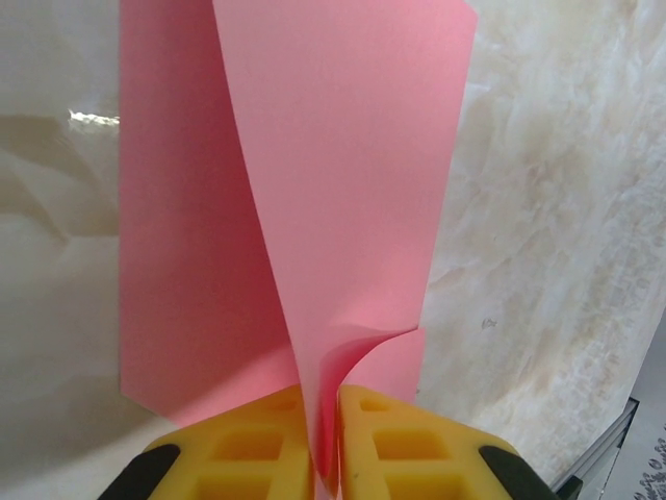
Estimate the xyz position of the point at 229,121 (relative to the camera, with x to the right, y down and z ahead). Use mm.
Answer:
(-19, -25, 79)

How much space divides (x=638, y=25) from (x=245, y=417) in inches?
9.49

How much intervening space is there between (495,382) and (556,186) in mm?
104

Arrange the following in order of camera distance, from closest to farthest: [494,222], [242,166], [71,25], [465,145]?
[71,25] → [242,166] → [465,145] → [494,222]

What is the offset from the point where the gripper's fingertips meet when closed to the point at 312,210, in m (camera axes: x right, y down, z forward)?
(-0.004, -0.044, 0.004)

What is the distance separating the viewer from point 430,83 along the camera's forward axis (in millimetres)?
112

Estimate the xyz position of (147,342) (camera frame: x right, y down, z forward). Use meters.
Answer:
(-0.037, 0.018, 0.083)

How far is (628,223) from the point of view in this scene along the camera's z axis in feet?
0.913

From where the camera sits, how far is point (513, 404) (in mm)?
243

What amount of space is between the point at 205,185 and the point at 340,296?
0.049 meters

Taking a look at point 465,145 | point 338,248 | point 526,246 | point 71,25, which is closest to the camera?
point 71,25

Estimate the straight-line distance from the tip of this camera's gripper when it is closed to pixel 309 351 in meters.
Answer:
0.019

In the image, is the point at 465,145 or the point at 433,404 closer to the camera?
the point at 465,145

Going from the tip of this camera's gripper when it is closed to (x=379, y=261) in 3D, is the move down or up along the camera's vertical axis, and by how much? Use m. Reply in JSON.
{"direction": "up", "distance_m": 0.032}

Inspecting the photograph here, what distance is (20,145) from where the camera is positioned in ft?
0.208

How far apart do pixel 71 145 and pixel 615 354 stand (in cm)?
46.3

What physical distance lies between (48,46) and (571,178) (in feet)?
0.690

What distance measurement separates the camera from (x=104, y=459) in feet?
0.292

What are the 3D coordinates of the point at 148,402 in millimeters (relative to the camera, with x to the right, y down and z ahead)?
(-39, 33, 89)

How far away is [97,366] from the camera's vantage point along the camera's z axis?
82 mm

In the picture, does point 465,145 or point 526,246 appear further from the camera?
point 526,246

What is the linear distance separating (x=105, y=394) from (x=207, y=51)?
0.233ft

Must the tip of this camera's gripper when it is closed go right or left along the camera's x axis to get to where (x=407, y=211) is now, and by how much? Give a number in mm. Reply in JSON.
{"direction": "right", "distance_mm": 23}

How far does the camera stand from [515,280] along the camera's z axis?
0.628 ft

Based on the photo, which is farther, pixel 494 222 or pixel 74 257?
pixel 494 222

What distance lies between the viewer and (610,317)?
328 mm

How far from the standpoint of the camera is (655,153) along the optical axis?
0.269 metres
